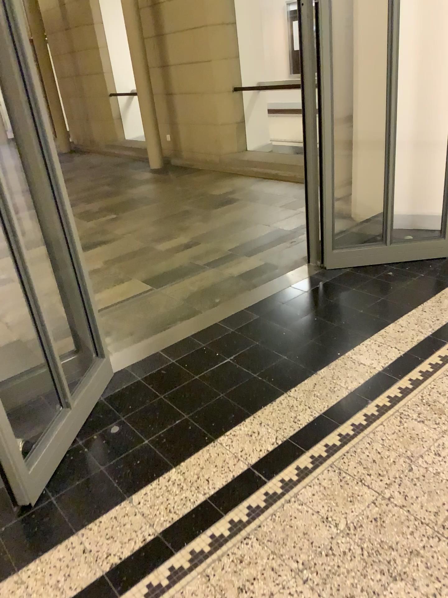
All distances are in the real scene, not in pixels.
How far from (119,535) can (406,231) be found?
9.43 ft

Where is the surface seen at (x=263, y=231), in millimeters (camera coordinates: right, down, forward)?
(345, -518, 4211)

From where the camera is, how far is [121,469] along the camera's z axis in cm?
190

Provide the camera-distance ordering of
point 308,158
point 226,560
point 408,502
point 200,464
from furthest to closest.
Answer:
point 308,158
point 200,464
point 408,502
point 226,560

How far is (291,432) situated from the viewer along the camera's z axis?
1.98 m

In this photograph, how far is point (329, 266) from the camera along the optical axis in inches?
130

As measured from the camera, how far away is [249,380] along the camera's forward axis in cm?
233

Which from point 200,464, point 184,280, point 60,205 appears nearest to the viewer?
point 200,464

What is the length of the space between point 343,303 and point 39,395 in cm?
169

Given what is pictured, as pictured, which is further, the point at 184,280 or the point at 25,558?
the point at 184,280

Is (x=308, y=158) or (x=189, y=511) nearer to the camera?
(x=189, y=511)

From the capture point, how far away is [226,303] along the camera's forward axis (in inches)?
120

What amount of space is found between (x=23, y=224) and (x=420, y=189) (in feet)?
9.70

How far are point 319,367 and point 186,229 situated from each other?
2466 mm

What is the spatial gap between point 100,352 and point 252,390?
767 millimetres

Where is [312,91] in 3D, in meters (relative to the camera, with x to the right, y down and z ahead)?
(0.53, -1.18, 2.93)

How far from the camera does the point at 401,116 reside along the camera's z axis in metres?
3.53

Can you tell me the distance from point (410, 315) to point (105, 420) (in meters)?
1.65

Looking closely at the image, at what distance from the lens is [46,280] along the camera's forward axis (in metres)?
1.96

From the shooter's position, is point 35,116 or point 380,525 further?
point 35,116

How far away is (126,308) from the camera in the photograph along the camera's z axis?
10.3 feet

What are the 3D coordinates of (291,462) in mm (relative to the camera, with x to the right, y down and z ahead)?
(254, 627, 1836)

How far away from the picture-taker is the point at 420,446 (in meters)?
1.83
